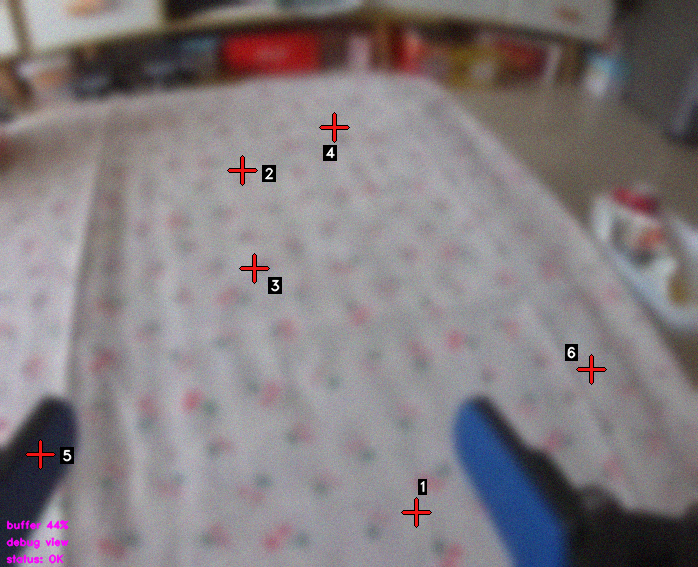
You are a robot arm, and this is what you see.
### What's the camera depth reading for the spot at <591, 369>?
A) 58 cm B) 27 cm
B

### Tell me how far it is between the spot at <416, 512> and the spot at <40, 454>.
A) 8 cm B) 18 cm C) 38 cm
B

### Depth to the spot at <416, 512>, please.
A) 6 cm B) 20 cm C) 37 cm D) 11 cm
B

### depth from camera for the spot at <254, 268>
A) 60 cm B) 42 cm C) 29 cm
C

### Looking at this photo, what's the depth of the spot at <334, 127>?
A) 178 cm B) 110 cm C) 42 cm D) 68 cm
C

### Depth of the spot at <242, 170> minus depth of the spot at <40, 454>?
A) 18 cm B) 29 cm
B

